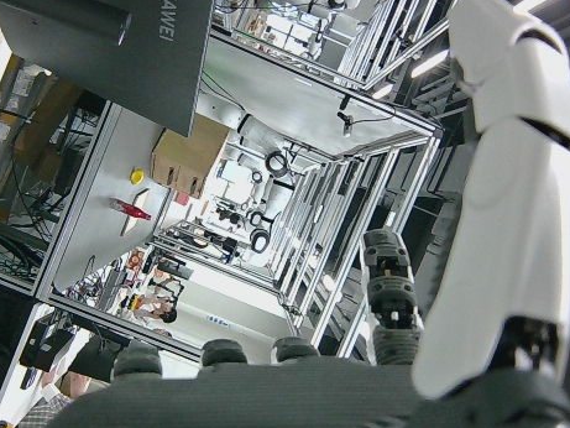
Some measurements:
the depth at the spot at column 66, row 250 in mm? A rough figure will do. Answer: about 2101 mm
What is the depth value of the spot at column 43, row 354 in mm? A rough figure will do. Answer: about 2187 mm
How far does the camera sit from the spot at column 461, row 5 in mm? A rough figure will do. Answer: about 133 mm
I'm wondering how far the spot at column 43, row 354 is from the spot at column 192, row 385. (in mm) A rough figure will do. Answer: about 2334 mm
